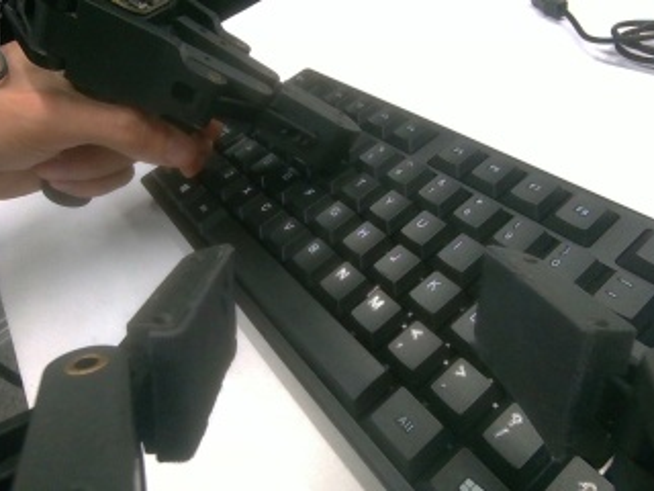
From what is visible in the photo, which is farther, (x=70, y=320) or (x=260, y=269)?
(x=70, y=320)

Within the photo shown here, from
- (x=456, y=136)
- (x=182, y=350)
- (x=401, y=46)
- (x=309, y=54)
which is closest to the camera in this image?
(x=182, y=350)

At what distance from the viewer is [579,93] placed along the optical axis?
23.9 centimetres

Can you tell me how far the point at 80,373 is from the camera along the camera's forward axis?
6.2 cm

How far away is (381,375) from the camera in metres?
0.141

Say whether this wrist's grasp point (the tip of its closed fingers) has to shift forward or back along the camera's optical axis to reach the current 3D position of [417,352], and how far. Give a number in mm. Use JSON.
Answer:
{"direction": "forward", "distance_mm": 30}

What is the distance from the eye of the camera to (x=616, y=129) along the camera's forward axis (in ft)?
0.707

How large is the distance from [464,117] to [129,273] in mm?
199

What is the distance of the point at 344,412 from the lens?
141 mm

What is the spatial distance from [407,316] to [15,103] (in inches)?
7.00

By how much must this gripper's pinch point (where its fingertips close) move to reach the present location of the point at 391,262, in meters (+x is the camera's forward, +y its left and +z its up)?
(0.055, -0.018, 0.000)

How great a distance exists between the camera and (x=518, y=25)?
29.9 centimetres

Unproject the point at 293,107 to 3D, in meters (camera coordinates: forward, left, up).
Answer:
(0.192, 0.015, 0.060)

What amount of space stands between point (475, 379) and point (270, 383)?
7.7 cm

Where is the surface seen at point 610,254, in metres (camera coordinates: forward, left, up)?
(0.152, -0.096, -0.003)

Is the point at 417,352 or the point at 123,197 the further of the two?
the point at 123,197

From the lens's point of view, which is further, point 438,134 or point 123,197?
point 123,197

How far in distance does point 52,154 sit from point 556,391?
8.35 inches

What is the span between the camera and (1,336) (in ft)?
3.576

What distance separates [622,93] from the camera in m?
0.232

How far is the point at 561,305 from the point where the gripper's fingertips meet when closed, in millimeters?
52

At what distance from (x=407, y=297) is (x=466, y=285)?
0.070 ft

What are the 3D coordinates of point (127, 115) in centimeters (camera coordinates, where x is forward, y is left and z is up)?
(18.2, 8.3, 5.4)

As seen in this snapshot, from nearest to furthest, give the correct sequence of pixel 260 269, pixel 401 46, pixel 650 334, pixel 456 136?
pixel 650 334 < pixel 260 269 < pixel 456 136 < pixel 401 46

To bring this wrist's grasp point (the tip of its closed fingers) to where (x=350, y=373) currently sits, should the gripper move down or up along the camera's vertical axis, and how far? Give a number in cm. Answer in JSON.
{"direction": "down", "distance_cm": 3.5}

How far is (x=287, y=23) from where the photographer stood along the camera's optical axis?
389 mm

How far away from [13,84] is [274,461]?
18.1 centimetres
